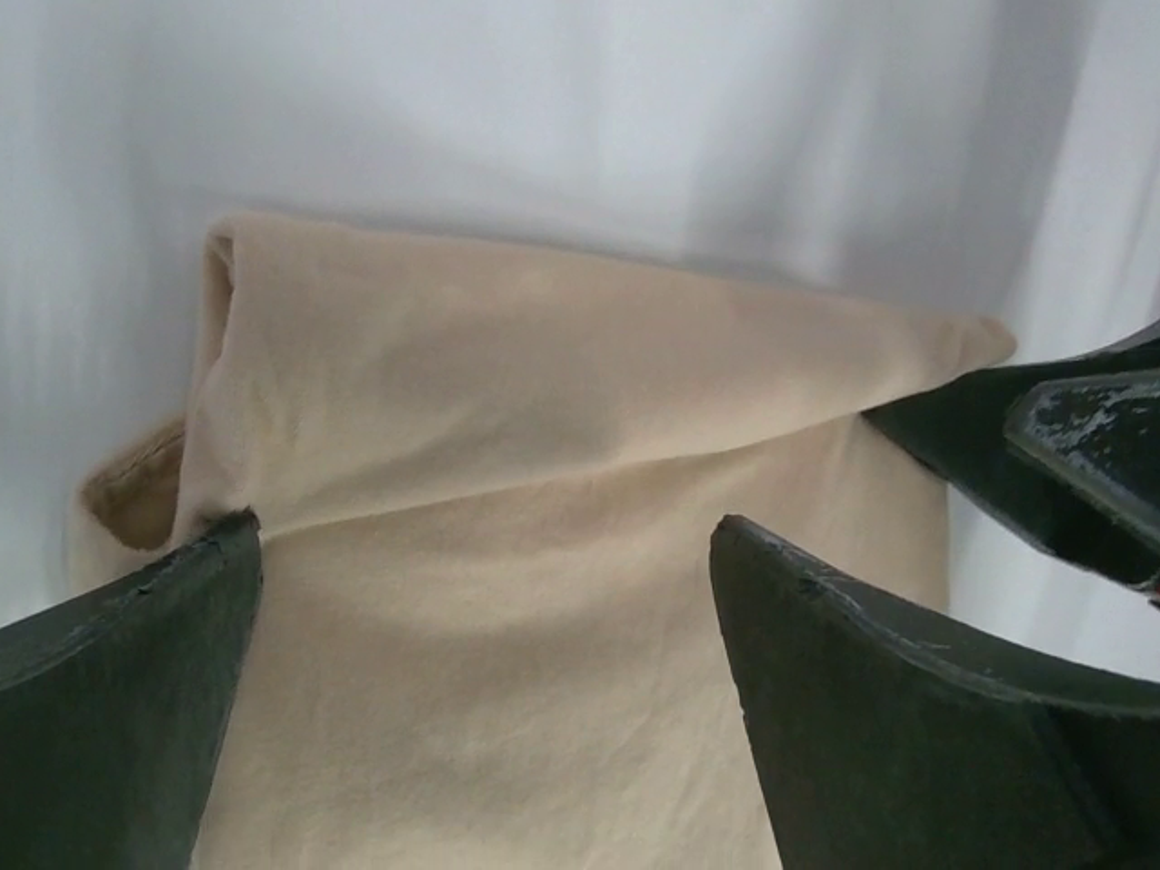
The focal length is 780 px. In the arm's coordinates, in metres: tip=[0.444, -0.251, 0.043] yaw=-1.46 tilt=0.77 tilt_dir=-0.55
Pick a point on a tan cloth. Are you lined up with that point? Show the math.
Tan cloth: pixel (495, 415)
Where the gripper would land if lowered straight down: (439, 508)
Error right in the image ≈ 0.010 m
Error up in the image ≈ 0.020 m
Image right, in the arm's axes = (cos(yaw), sin(yaw)) = (cos(-1.46), sin(-1.46)) = (0.111, -0.994)
Image up, in the arm's axes = (-sin(yaw), cos(yaw)) = (0.994, 0.111)
Move = error right · image right + error up · image up = 0.010 · (0.111, -0.994) + 0.020 · (0.994, 0.111) = (0.021, -0.008) m
Goal = tip + move = (0.444, -0.251) + (0.021, -0.008) = (0.465, -0.259) m
Length of the move = √(0.021² + (-0.008)²) = 0.022 m
Lined up (within 0.02 m)? 0.022 ≥ 0.02, so no
